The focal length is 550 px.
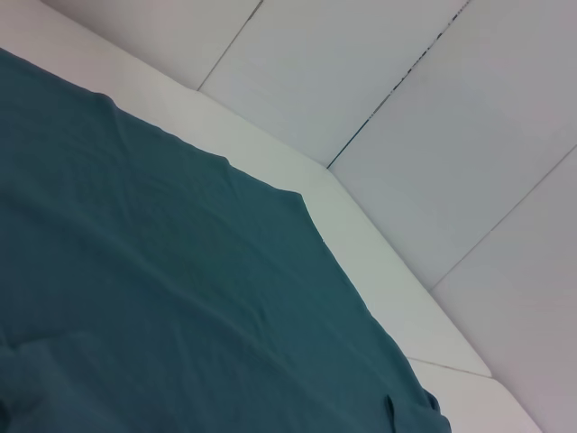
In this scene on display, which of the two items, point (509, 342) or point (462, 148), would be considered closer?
point (509, 342)

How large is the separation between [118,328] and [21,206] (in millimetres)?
118

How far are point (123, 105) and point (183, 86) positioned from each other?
0.940ft

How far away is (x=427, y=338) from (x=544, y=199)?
1.114 feet

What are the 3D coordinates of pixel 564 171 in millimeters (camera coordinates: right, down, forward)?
(476, -82, 937)

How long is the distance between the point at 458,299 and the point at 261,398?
675mm

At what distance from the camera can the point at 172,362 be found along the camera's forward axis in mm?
376

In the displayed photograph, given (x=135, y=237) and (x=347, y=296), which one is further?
(x=347, y=296)

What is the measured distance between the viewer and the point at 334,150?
4.162 ft

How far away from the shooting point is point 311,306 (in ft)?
2.005

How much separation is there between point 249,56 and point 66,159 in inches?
23.34

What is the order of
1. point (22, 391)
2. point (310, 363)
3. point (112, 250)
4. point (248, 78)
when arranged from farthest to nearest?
1. point (248, 78)
2. point (310, 363)
3. point (112, 250)
4. point (22, 391)

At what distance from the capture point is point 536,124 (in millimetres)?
989

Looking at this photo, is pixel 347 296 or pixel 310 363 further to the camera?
pixel 347 296

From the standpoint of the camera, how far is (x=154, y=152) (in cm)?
64.8

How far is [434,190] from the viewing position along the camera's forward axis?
1.095m

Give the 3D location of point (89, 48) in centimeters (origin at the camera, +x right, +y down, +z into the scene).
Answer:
(-27.6, -24.7, 79.4)

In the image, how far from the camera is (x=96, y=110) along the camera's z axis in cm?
62.5

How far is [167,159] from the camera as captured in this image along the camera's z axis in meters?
0.660

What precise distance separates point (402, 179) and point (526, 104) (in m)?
0.271

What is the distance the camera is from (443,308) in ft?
3.326

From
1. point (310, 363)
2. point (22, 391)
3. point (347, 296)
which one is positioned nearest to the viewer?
point (22, 391)

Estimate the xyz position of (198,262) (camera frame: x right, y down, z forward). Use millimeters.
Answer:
(-79, 40, 514)
